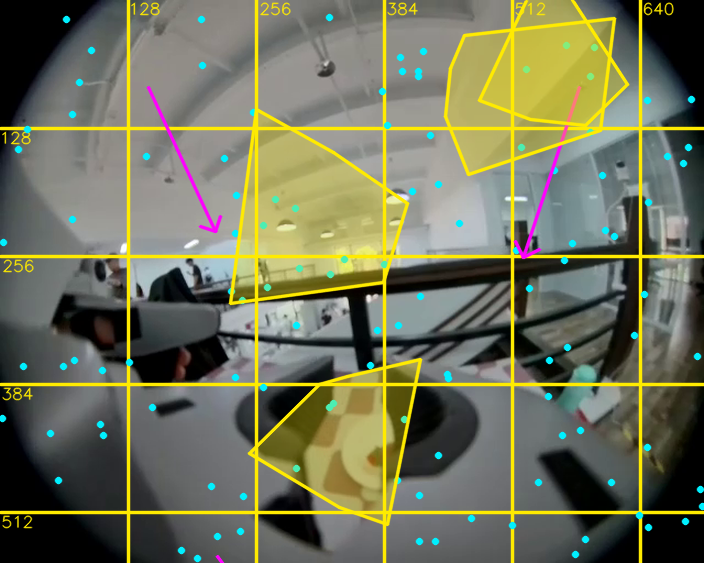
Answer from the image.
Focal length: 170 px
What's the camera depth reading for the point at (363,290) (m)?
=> 0.46 meters
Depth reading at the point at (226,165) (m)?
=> 2.74 meters
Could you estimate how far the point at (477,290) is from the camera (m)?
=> 1.62 meters
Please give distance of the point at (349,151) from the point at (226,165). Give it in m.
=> 2.89 meters
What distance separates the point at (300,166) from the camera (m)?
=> 3.67 meters
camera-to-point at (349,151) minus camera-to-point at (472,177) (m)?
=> 1.14 meters
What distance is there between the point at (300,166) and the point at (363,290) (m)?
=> 4.57 meters
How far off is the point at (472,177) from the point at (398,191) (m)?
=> 1.56 meters
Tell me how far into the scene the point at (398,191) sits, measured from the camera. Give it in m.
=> 3.36 meters
